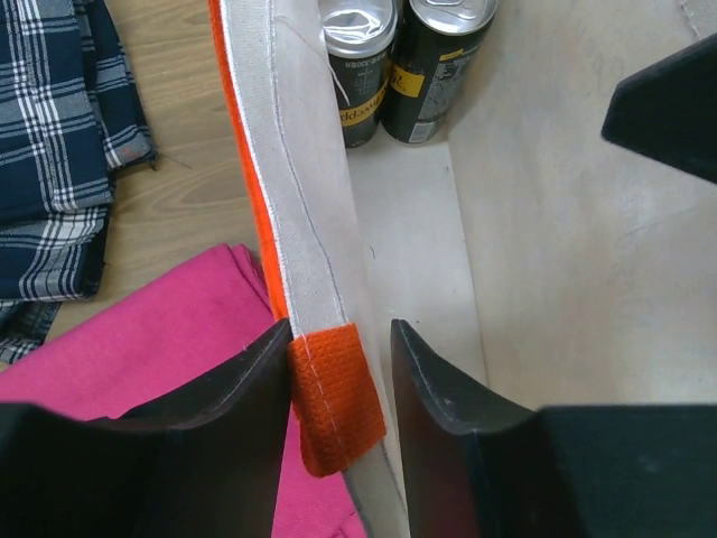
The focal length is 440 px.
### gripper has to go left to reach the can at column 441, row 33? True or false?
False.

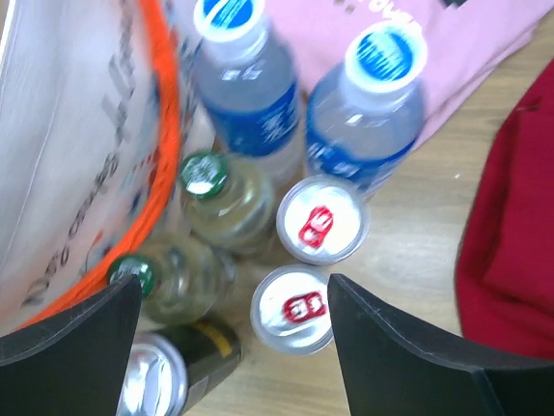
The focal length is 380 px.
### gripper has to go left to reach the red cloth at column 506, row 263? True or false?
False.

